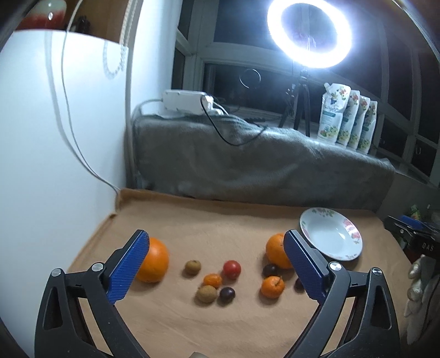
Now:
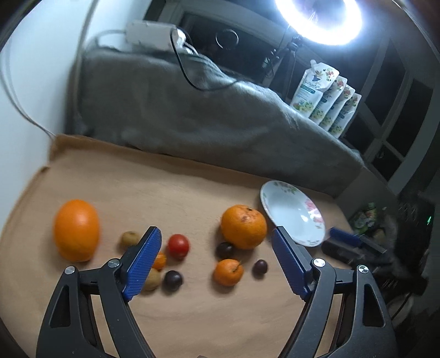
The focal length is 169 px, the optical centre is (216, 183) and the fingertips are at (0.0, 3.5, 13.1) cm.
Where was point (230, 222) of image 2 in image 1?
[272, 246]
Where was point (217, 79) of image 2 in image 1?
[247, 133]
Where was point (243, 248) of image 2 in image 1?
[285, 267]
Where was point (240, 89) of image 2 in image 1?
[267, 136]
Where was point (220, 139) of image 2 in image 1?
[259, 181]
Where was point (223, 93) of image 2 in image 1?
[254, 143]
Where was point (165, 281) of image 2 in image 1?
[220, 295]
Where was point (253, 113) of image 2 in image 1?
[282, 154]
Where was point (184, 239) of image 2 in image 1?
[236, 263]
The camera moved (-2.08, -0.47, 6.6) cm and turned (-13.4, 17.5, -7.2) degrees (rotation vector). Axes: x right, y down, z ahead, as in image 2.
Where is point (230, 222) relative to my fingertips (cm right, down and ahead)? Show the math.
In image 1: (272, 246)
Lens distortion: too large to triangulate
Depth ~ 22.8 cm
Right of the camera = (x - centre x) * depth / focal length = (230 - 216) * 22.8 / 169 = 1.9 cm
Down from the camera = (y - centre y) * depth / focal length = (222 - 183) * 22.8 / 169 = 5.3 cm
From the fingertips = (right, down, depth) - fingertips = (1.9, 5.3, 22.8) - (0.0, 3.5, 13.1) = (1.9, 1.8, 9.7) cm
Between the fingers? no
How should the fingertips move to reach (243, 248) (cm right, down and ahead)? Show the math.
In image 1: (285, 267)
Lens distortion: too large to triangulate
Depth ~ 22.6 cm
Right of the camera ~ 3.8 cm
Down from the camera ~ 9.2 cm
From the fingertips = (right, down, depth) - fingertips = (3.8, 9.2, 22.6) - (0.0, 3.5, 13.1) = (3.8, 5.7, 9.5) cm
Between the fingers? no
